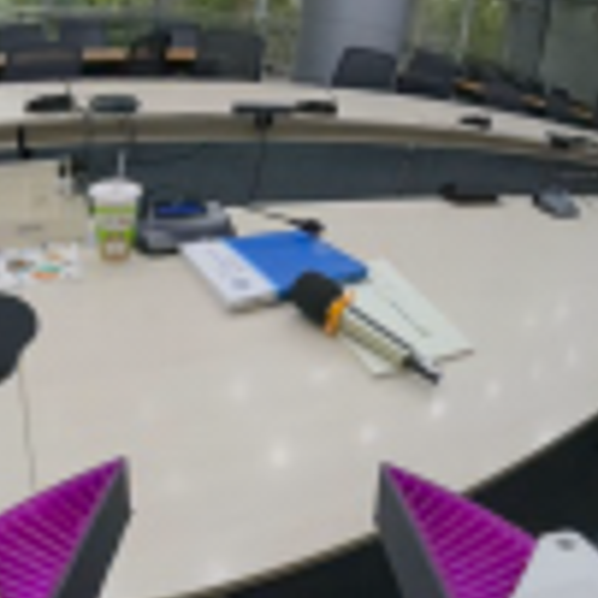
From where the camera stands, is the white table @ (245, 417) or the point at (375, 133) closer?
the white table @ (245, 417)

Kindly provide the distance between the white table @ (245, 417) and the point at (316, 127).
about 1.91 meters

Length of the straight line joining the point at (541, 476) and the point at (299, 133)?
about 1.75 meters

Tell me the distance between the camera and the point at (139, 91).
about 2.29 meters

